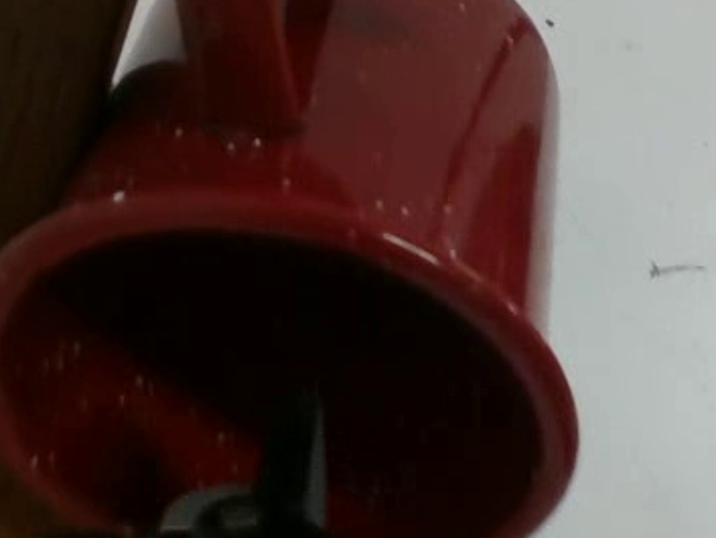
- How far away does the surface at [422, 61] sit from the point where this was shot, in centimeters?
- 19.4 centimeters
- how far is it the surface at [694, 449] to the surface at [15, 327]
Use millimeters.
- 207 millimeters
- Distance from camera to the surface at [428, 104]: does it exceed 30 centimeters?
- no
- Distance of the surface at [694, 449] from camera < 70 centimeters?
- yes
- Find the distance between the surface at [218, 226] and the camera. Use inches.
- 6.5 inches
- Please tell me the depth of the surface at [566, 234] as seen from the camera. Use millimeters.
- 362 millimeters
